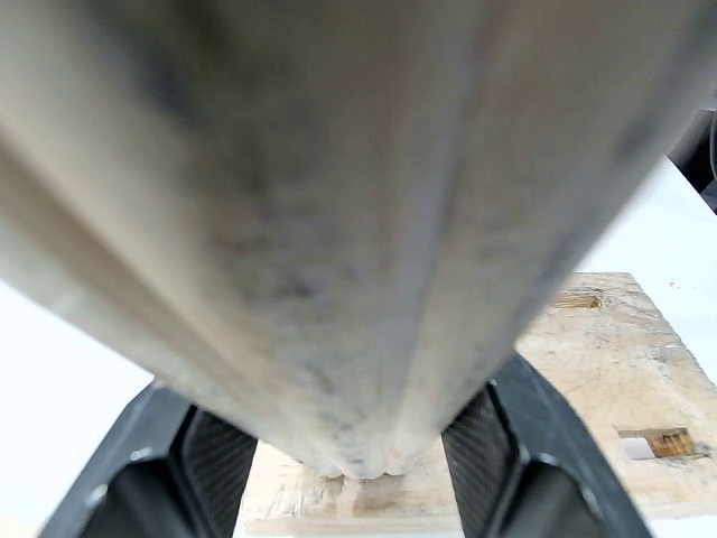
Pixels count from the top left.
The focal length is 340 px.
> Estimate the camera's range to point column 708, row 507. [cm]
About 9.7 cm.
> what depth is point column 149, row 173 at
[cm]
About 3.1 cm.
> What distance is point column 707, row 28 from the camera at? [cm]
About 2.8 cm.
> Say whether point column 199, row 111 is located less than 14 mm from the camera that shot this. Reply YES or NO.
NO.
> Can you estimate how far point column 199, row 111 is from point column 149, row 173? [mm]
About 8 mm.
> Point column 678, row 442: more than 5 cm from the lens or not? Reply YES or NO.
YES.
